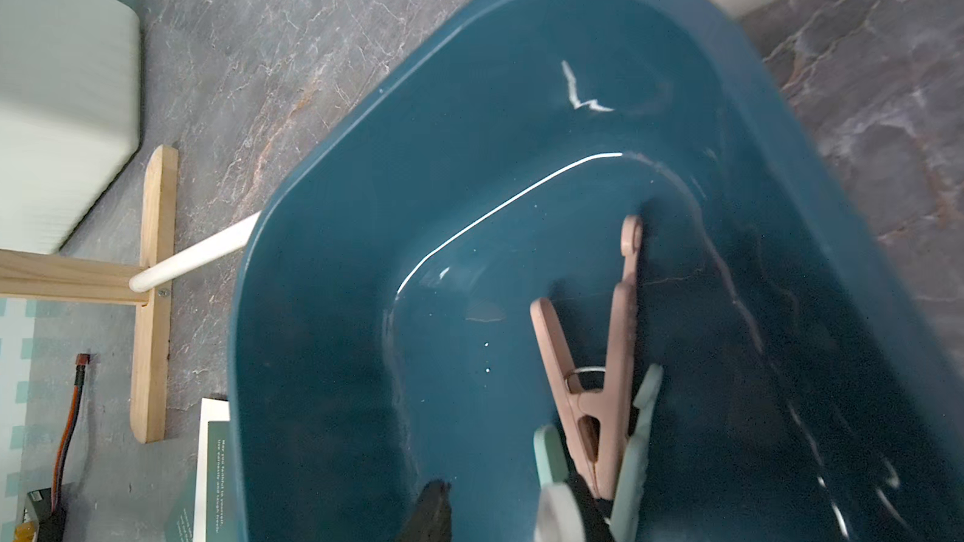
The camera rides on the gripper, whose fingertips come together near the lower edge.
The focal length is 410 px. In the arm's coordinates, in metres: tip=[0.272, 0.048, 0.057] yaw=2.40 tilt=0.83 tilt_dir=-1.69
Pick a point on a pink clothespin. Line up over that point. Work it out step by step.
Pink clothespin: at (595, 412)
Going straight down, the gripper lands at: (520, 517)
Error right in the picture ≈ 0.006 m
Error up in the picture ≈ 0.019 m
Picture right, in the arm's axes = (cos(yaw), sin(yaw)) = (cos(2.40), sin(2.40)) = (-0.737, 0.675)
Picture up, in the arm's axes = (-sin(yaw), cos(yaw)) = (-0.675, -0.737)
Move = error right × picture right + error up × picture up = 0.006 × (-0.737, 0.675) + 0.019 × (-0.675, -0.737) = (-0.017, -0.010) m
New position = tip + move = (0.272, 0.048) + (-0.017, -0.010) = (0.255, 0.038) m
Distance to move = √((-0.017)² + (-0.010)²) = 0.01972 m
Lined up to begin with (within 0.02 m)? 0.01972 < 0.02, so yes
